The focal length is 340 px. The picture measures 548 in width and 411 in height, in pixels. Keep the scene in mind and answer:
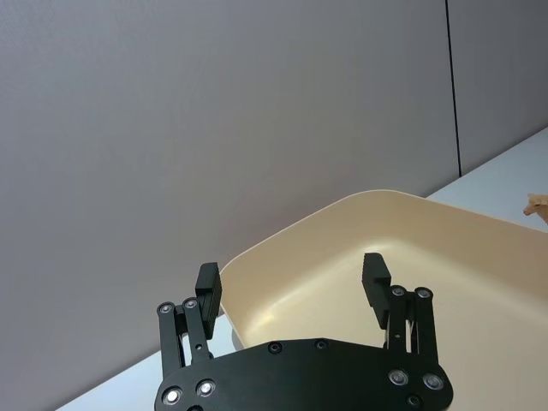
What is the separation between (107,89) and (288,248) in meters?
0.24

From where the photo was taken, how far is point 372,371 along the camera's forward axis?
10.9 cm

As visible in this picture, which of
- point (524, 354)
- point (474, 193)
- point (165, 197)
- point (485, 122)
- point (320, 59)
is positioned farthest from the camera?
point (485, 122)

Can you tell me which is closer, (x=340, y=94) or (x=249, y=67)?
(x=249, y=67)

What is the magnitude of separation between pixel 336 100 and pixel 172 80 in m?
0.20

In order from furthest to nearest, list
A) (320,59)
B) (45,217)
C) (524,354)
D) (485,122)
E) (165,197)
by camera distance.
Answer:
1. (485,122)
2. (320,59)
3. (165,197)
4. (45,217)
5. (524,354)

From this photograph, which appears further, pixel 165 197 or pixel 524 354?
pixel 165 197

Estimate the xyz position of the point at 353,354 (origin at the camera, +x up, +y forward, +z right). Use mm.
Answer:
(-51, 116, 28)

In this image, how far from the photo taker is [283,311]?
0.37m

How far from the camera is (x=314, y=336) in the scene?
0.33 m

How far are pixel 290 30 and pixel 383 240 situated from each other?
0.27 m

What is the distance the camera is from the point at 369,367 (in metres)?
0.11

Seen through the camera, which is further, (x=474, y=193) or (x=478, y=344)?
(x=474, y=193)

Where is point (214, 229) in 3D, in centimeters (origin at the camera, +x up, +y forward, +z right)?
(-2.6, 38.4, -6.7)

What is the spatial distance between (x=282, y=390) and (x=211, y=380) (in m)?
0.03

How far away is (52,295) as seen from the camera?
0.32 m

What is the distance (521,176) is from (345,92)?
0.34m

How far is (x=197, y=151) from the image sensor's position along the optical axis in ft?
1.15

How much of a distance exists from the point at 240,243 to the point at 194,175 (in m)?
0.10

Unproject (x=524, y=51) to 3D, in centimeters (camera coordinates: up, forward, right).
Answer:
(27.0, 58.0, 43.7)

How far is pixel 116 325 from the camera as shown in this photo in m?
0.36

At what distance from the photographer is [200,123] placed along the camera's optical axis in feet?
1.12

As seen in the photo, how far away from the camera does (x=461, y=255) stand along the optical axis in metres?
0.35
